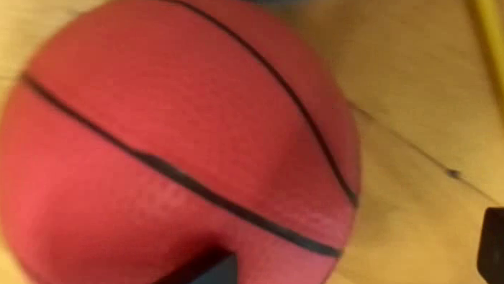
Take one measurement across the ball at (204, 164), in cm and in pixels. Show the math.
Real size ≈ 11.2 cm
Opposite edges: (0, 119), (357, 198)
Size in pixels = √((357 - 0)² + (198 - 119)²) = 366 px
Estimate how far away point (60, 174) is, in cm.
14.3
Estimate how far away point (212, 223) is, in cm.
14.3
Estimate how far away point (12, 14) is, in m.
0.213
